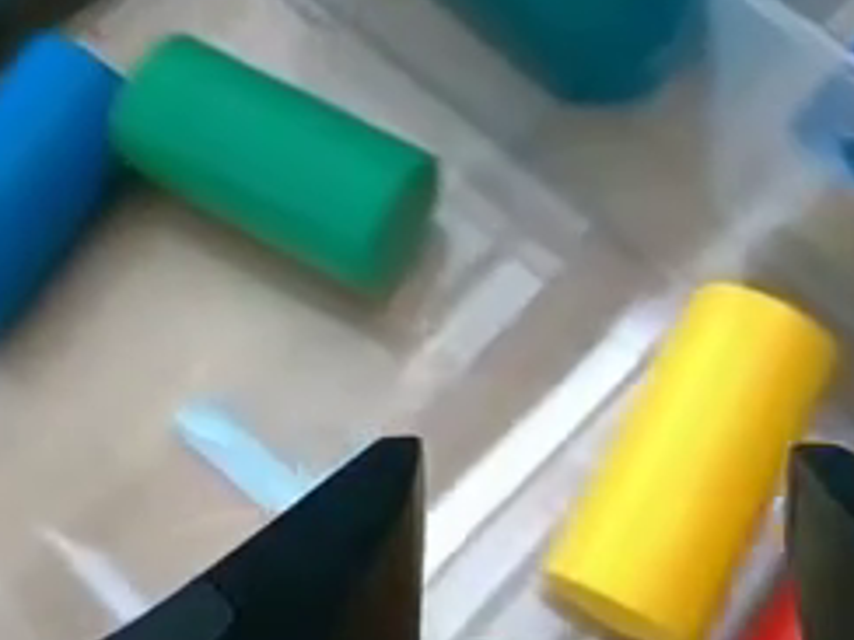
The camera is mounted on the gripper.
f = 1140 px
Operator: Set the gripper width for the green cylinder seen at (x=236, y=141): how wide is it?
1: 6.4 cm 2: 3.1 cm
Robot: 2
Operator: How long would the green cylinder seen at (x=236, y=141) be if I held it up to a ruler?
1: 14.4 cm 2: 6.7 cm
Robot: 2
